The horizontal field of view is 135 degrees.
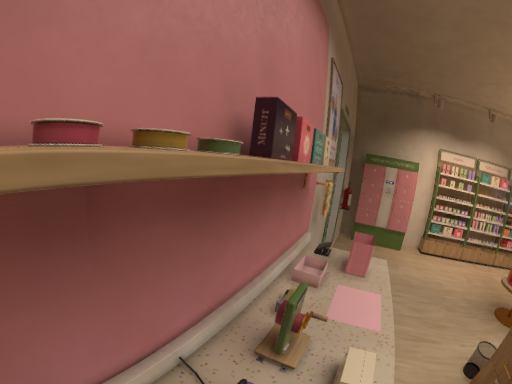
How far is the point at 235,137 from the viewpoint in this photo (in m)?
0.592

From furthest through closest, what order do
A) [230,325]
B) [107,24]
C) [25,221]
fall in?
[230,325], [107,24], [25,221]

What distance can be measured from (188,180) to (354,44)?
342.8 cm

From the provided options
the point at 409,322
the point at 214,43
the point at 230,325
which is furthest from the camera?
the point at 409,322

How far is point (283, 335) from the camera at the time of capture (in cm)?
50.6

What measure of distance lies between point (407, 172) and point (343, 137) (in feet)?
5.391

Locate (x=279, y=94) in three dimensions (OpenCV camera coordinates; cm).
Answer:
(9.1, -37.9, 78.2)

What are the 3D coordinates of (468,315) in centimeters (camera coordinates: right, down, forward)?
(273.9, 159.2, 147.7)

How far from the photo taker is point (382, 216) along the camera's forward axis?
389.8 cm

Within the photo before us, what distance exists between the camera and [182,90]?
1.296 feet

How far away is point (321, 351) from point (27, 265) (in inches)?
31.13

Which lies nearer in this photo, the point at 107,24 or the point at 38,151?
the point at 38,151

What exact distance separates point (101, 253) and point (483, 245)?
6.227m

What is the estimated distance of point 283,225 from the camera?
42.81 inches

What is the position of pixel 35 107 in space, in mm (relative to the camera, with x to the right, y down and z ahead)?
(-295, -113, 165)

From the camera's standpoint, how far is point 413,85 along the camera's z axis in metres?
3.182

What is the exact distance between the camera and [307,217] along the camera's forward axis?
152.4 centimetres

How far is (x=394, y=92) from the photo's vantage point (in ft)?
12.463

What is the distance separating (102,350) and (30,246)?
275mm

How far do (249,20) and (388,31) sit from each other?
8.984 feet

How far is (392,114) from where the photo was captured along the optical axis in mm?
3903

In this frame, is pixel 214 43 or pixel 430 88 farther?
pixel 430 88

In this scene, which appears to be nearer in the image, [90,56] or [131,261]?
[90,56]
